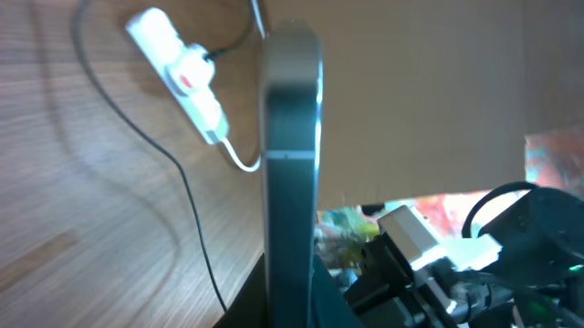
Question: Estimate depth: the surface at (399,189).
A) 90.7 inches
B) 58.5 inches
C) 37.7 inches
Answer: C

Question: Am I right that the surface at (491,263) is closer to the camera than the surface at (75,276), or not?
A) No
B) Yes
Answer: B

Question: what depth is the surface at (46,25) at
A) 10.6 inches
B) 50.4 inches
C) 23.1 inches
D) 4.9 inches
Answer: A

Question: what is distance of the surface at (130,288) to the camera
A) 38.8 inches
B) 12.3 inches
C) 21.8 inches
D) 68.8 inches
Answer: B

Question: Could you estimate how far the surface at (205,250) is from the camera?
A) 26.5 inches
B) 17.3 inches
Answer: B

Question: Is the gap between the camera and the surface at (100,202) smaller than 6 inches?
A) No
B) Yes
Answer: A

